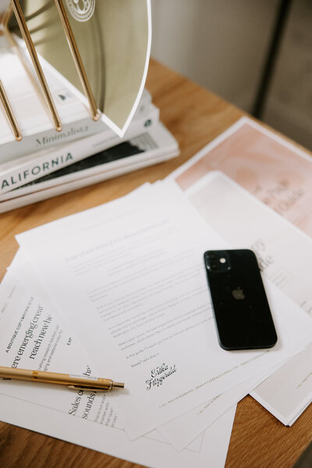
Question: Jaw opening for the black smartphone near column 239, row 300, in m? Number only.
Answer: 0.065

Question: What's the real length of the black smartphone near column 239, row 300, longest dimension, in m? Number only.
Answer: 0.124

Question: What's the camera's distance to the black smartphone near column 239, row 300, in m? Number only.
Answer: 0.760

